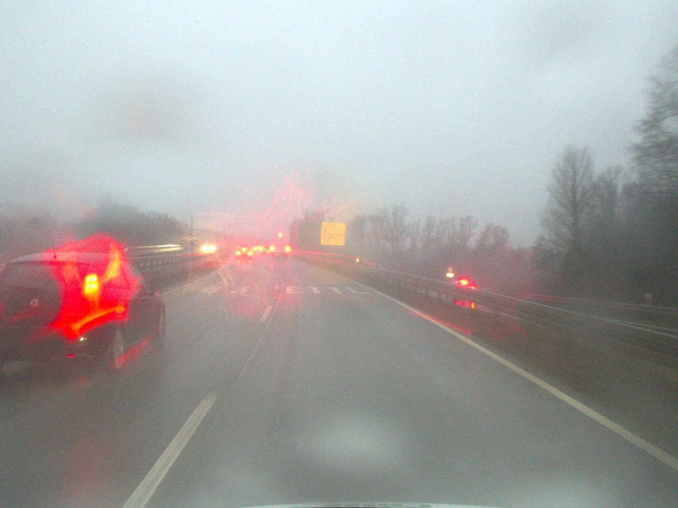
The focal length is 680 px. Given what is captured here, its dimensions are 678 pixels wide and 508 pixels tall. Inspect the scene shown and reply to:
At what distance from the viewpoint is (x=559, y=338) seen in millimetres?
11920

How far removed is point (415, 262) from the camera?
75750mm

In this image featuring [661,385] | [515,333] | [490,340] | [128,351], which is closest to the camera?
[661,385]

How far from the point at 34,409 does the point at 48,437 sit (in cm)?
49

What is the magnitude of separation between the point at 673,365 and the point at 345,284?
62.2 m

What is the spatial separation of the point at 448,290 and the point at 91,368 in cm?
6979

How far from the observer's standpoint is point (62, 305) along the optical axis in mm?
6896

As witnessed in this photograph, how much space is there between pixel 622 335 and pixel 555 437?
102 inches

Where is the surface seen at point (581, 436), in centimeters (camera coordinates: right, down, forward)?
(204, 146, 575)

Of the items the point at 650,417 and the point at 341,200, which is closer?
the point at 650,417

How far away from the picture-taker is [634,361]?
27.4 feet

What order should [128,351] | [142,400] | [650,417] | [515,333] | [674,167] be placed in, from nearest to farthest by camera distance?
[650,417] < [142,400] < [128,351] < [515,333] < [674,167]

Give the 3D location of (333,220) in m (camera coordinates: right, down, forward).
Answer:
(-0.60, -3.21, 69.49)

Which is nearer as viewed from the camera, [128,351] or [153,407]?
[153,407]

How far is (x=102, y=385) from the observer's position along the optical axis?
23.8ft

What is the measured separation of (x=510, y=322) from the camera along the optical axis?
14401 millimetres

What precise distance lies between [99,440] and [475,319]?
1033 centimetres

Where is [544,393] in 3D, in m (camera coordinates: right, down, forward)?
(2.26, 1.47, 7.52)

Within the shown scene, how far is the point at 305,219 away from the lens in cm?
6932

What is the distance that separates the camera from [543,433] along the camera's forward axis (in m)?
5.98

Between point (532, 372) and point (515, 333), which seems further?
point (515, 333)

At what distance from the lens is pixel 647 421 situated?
6.20 m

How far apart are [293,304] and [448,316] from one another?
2137 inches
